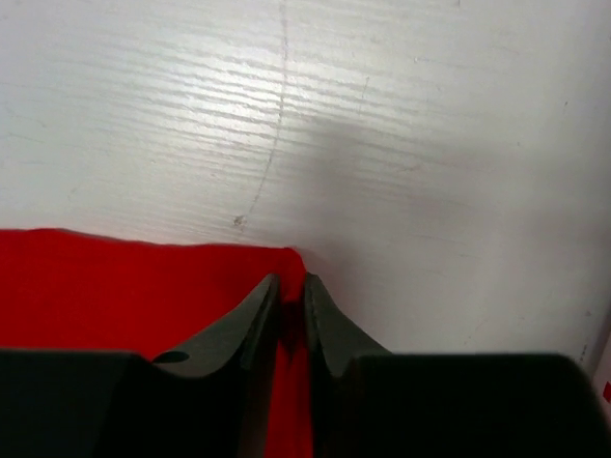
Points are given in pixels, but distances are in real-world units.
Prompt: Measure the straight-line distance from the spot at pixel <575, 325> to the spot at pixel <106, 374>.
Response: 0.187 m.

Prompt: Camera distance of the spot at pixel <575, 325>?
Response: 0.167 m.

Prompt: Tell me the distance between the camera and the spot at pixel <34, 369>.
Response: 0.033 m.

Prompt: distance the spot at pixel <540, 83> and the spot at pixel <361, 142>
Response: 0.070 m.

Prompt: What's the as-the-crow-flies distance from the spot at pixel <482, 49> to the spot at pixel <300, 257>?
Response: 0.103 m.

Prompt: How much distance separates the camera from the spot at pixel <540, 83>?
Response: 0.150 m.

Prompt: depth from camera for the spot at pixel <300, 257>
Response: 0.164 m.

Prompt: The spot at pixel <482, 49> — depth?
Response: 0.148 m.

